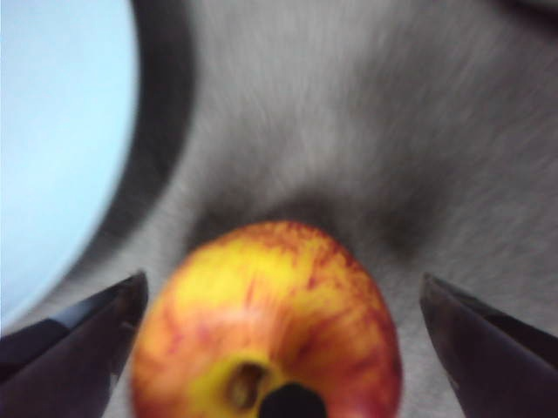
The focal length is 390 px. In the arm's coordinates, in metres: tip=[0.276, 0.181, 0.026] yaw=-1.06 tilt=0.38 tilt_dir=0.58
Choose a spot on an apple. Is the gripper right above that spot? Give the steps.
Apple: pixel (266, 326)
Going straight down, the gripper lands at: (285, 283)
Error right in the picture ~ -0.003 m
Error up in the picture ~ -0.001 m
Picture right, in the arm's axes = (cos(yaw), sin(yaw)) = (cos(-1.06), sin(-1.06)) = (0.489, -0.872)
Picture up, in the arm's axes = (-sin(yaw), cos(yaw)) = (0.872, 0.489)
Move = error right * picture right + error up * picture up = -0.003 * (0.489, -0.872) + (-0.001) * (0.872, 0.489) = (-0.002, 0.002) m
Goal = tip + move = (0.276, 0.181) + (-0.002, 0.002) = (0.274, 0.183) m
Distance to move = sqrt((-0.002)**2 + 0.002**2) = 0.003 m
Lined up (within 0.02 m)? 0.003 < 0.02, so yes
